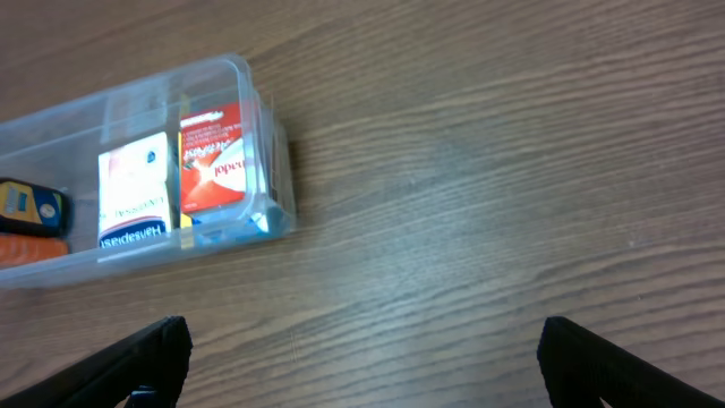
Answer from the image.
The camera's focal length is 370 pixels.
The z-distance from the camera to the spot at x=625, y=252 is 26.9 centimeters.
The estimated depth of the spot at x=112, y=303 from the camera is 35.9 centimeters.
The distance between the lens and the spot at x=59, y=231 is 38.2 centimeters.
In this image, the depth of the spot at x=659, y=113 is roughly 28.6 centimeters.
